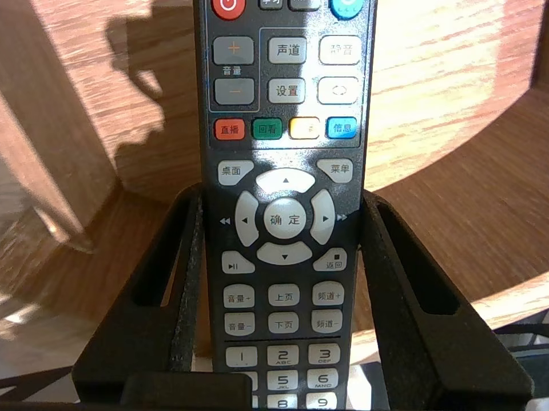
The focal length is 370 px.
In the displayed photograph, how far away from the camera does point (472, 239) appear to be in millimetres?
190

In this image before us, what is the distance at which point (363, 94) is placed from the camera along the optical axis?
9.6 centimetres

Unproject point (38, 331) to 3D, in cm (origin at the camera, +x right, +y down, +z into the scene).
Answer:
(-9.4, 5.0, 14.2)

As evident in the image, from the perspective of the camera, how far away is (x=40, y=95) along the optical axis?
15.9cm

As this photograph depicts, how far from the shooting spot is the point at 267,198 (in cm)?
10.0

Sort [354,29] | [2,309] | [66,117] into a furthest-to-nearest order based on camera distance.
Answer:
[66,117]
[2,309]
[354,29]

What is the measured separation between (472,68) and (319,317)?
18.2cm

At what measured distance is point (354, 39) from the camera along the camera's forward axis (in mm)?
92

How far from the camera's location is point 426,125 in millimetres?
232

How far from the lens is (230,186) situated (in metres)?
0.10

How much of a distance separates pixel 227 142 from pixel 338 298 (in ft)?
0.18

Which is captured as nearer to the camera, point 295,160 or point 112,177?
point 295,160

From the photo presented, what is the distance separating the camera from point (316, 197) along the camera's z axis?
3.99 inches

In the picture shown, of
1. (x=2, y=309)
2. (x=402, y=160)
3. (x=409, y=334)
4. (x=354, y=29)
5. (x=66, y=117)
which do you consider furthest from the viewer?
(x=402, y=160)

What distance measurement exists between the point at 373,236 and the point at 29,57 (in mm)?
163

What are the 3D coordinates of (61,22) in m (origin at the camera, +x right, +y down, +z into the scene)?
(-0.104, -0.090, 0.178)

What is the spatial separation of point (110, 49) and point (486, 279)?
211 mm

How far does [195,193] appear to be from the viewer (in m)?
0.10

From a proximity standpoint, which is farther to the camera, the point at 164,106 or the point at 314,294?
the point at 164,106

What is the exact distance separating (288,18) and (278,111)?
21 mm

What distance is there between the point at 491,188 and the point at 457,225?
0.03 meters

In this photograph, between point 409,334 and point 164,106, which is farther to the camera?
point 164,106

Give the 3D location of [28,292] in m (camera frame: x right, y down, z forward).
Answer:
(-0.097, 0.034, 0.141)
